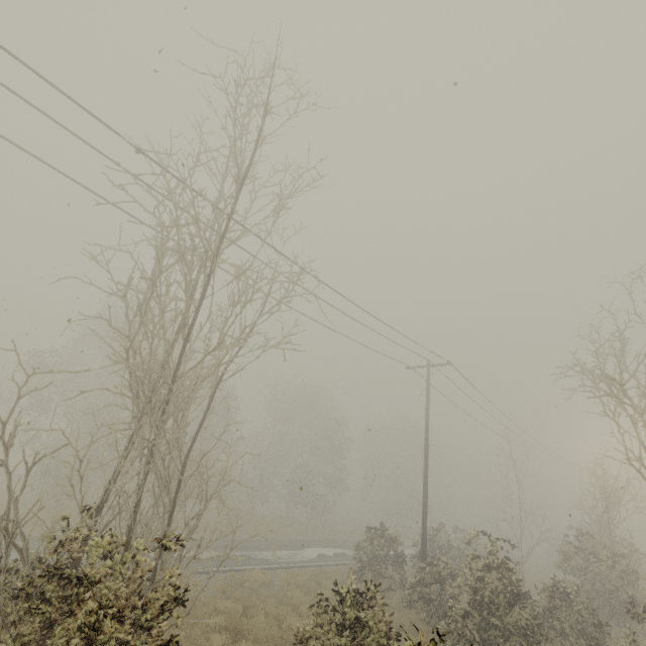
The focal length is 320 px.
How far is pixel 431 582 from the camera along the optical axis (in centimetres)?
1355

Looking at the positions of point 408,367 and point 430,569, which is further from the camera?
point 408,367

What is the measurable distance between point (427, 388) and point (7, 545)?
17799 mm

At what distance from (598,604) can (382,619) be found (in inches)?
634

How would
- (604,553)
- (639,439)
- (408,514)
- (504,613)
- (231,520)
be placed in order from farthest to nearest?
1. (408,514)
2. (231,520)
3. (604,553)
4. (504,613)
5. (639,439)

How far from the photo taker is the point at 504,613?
1023cm

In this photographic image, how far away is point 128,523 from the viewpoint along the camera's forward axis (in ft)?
29.1

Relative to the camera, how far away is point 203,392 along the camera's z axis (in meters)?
31.4

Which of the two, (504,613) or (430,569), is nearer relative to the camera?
(504,613)

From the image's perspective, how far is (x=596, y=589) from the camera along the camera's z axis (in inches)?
619

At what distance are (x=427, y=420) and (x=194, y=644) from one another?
13672mm

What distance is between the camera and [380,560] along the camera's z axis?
16.7 metres

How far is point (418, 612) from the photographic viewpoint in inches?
547

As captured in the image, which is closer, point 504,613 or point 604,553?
point 504,613

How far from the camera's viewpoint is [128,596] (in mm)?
4449

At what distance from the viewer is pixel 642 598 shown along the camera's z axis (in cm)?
1664

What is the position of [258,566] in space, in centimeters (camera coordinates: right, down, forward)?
(-345, 1314, 1741)

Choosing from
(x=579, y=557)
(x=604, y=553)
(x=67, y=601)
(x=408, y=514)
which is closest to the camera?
(x=67, y=601)

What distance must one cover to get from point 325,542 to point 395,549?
12.0 m
